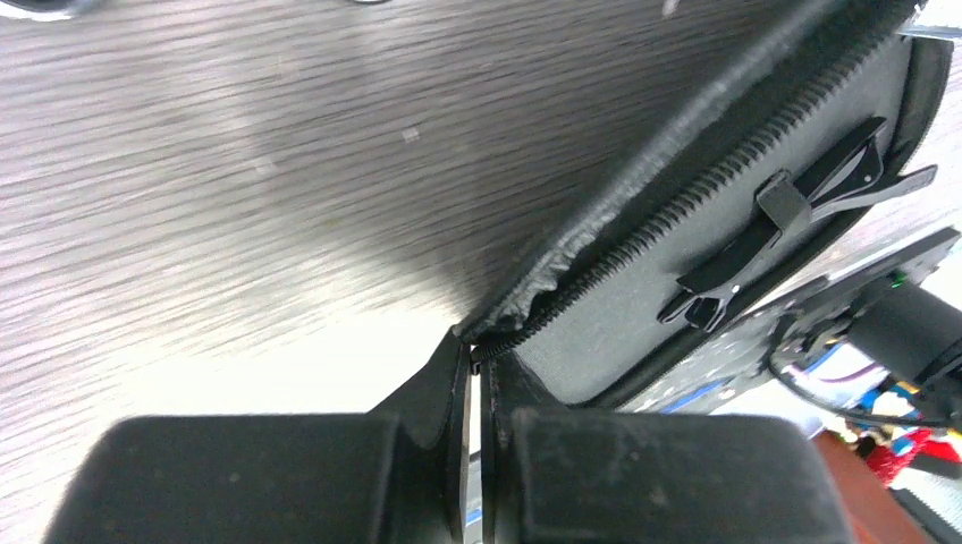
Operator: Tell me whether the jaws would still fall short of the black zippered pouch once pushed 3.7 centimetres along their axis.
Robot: no
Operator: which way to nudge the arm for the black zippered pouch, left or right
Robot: right
